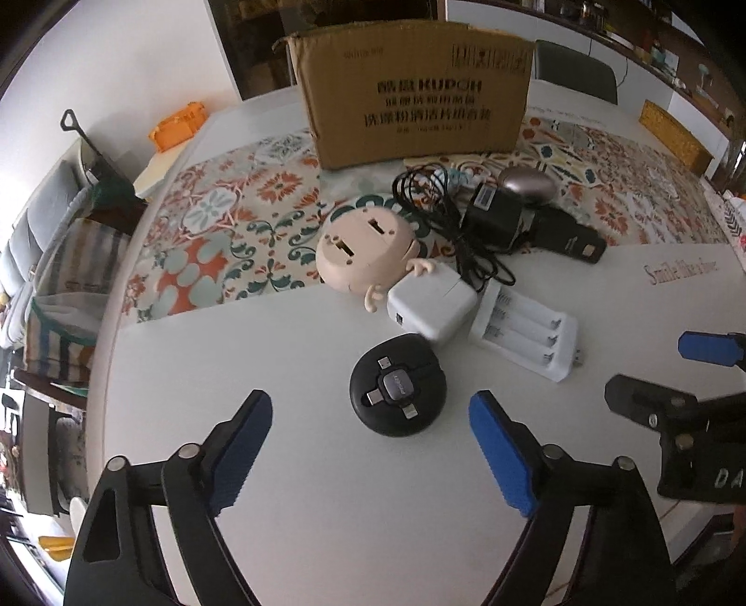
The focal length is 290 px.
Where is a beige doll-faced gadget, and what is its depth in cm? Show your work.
Position in the image: (369, 249)
Endpoints: (325, 283), (409, 224)
Span in pixels = sqrt((409 - 325)^2 + (283 - 224)^2) = 103 px
Physical span ≈ 6.8 cm
Distance from the camera = focal length * physical span / span in pixels = 290 * 6.8 / 103 = 19.1 cm
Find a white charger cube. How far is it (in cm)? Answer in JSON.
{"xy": [431, 310], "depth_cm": 16.3}
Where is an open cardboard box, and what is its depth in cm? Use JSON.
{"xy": [414, 92], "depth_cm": 19.9}
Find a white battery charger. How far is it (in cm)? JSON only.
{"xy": [525, 338], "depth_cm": 17.5}
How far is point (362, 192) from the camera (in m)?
0.256
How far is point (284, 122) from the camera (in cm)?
37.1
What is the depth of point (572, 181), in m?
0.250
